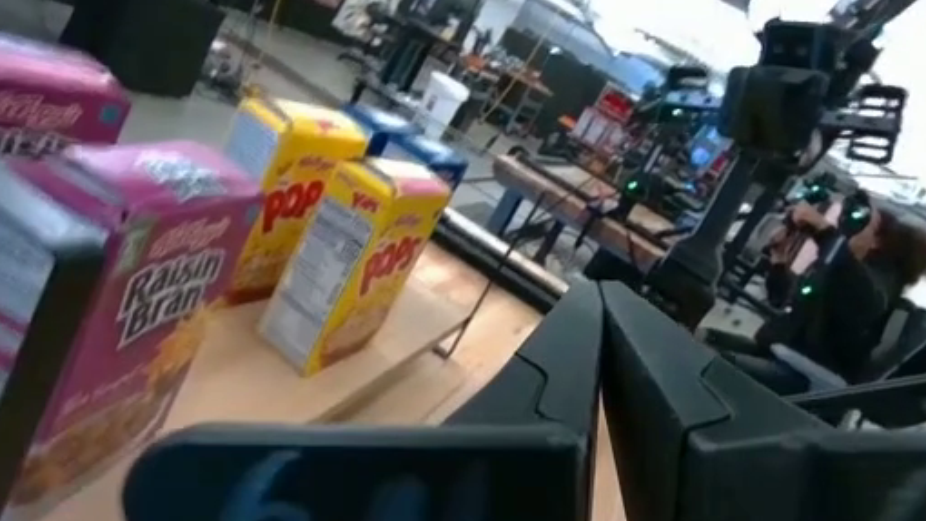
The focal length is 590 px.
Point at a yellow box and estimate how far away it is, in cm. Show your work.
Position in the image: (387, 196)
Edge pixels: (299, 368), (403, 162)
Apparent size = sqrt((403 - 299)**2 + (368 - 162)**2) = 231 px
Actual size ~ 13.3 cm
Depth = focal length * actual size / apparent size = 590 * 13.3 / 231 = 34.0 cm
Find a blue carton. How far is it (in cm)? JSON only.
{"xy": [420, 149], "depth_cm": 45.2}
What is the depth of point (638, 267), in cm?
181.0
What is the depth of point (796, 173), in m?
0.534
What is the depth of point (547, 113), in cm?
534.2
